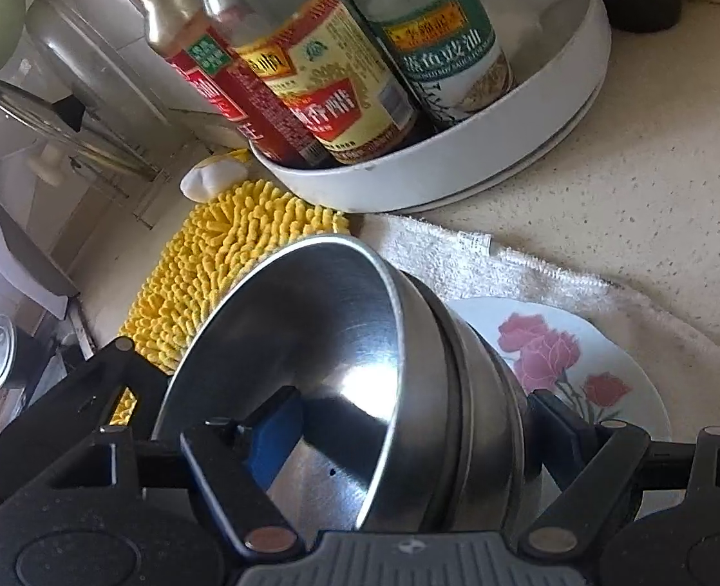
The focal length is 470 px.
1. Is the steel bowls at [344, 387] in excess of 0.2 m from the lens? Answer yes or no.
no
2. Is the sauce bottles at [344, 51] in excess of 0.1 m from the lens? Answer yes or no.
yes
3. Is the yellow cloth at [215, 264] in excess of 0.16 m from the lens? Answer yes or no.
yes
4. Is the point at [633, 207] in excess of 0.09 m from the lens? Answer yes or no.
yes
5. Is the white tray at [473, 148] in excess of 0.1 m from the lens? Answer yes or no.
yes
6. Is the point at [688, 23] in excess of 0.5 m from the lens? Answer yes or no.
no
7. What's the distance from my viewpoint to the flowered plate at [569, 361], in metres? No need to be exact.
0.18
8. What's the distance between the flowered plate at [569, 361] and the white tray at [473, 148], in metres? No need to be exact.
0.13
